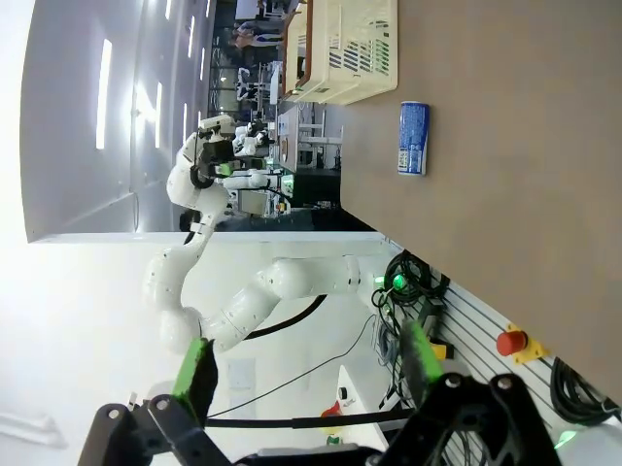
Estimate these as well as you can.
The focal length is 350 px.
What's the minimum gripper opening that fits around the can? Give it in millimetres. 52 mm
